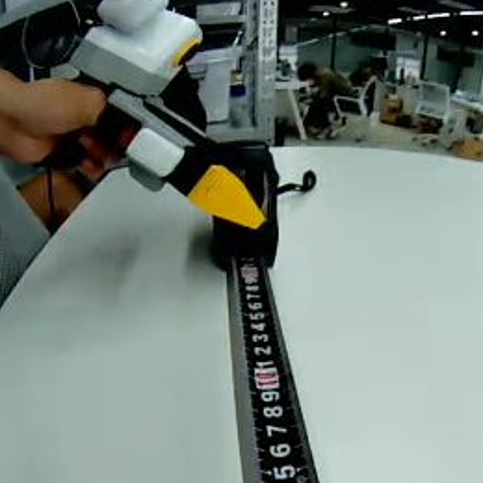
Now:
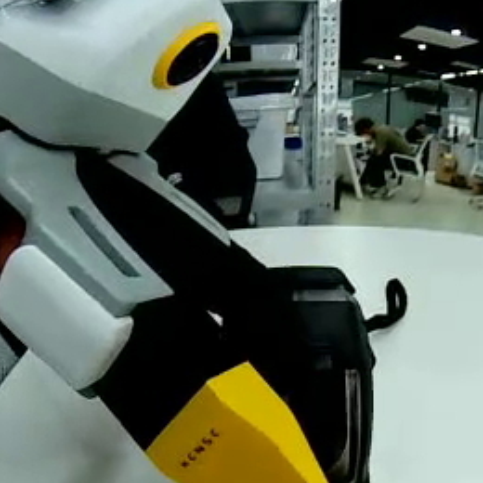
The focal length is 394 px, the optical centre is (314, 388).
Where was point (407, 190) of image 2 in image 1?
[351, 130]
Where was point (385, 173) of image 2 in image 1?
[329, 115]
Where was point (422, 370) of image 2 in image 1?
[320, 209]
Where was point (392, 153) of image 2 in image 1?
[335, 95]
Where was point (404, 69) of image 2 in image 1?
[350, 15]
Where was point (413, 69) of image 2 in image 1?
[359, 15]
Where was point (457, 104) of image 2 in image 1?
[405, 48]
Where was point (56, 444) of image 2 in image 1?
[104, 253]
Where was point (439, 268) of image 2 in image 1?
[345, 167]
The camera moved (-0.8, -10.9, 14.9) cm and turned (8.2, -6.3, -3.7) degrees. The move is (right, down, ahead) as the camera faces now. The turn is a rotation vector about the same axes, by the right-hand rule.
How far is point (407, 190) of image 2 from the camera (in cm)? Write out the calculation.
In image 1: (351, 130)
Lens distortion: too large to triangulate
Depth ≈ 358.6 cm
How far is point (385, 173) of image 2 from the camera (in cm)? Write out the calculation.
In image 1: (329, 115)
Lens distortion: too large to triangulate
Depth ≈ 326.9 cm
